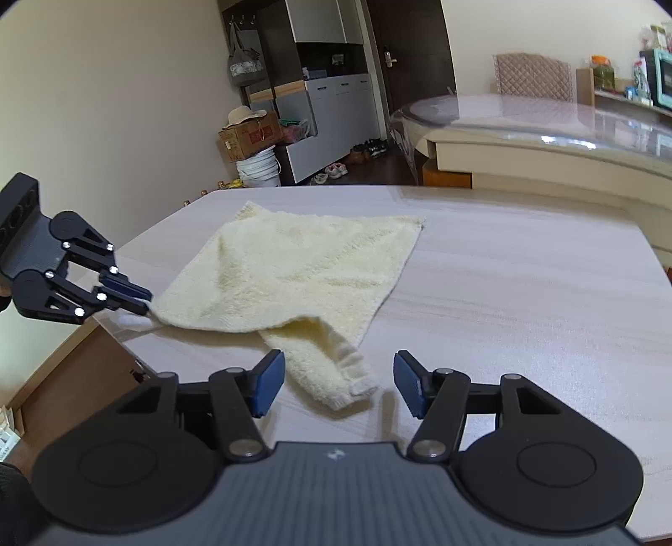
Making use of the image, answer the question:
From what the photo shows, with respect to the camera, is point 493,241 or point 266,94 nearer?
point 493,241

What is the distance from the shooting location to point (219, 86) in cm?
183.2

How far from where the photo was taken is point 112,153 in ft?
4.40

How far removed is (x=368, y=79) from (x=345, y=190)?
3.12 metres

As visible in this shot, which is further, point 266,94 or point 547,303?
point 266,94

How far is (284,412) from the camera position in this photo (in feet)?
0.56

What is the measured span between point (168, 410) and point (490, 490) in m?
0.07

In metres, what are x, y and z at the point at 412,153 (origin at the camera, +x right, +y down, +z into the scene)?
(0.118, -0.208, 0.458)

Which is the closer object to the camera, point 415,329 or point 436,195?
point 415,329

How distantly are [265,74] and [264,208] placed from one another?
225.1 centimetres

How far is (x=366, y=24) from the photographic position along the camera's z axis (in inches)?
96.49

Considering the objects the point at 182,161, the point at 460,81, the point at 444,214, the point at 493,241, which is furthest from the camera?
the point at 182,161

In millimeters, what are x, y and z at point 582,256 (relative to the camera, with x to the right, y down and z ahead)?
(229, -26, 225)

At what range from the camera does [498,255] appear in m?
0.26

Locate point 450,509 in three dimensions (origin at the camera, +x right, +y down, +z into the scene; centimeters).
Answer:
(1.8, 3.6, 3.8)

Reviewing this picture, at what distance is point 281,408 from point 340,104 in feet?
9.54

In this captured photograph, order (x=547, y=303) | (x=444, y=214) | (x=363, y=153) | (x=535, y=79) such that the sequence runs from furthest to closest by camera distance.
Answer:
(x=363, y=153) → (x=535, y=79) → (x=444, y=214) → (x=547, y=303)

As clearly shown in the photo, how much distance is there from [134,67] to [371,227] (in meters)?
2.01

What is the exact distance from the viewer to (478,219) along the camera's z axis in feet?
1.03

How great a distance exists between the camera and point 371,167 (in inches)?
104.59

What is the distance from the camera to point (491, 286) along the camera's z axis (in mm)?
224

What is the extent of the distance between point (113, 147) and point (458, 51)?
2042 mm

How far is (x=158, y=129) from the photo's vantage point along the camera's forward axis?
5.111ft
